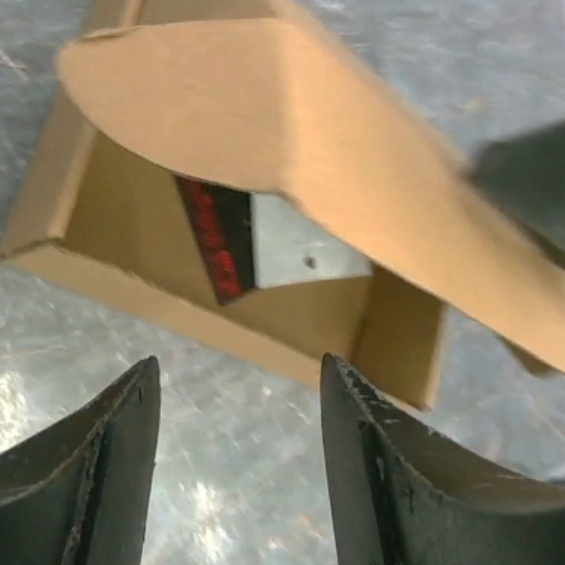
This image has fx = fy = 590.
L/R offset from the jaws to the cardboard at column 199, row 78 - Left: 8 mm.
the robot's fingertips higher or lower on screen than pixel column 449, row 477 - Higher.
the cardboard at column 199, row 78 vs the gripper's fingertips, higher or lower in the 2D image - Higher.
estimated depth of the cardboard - 134 mm.
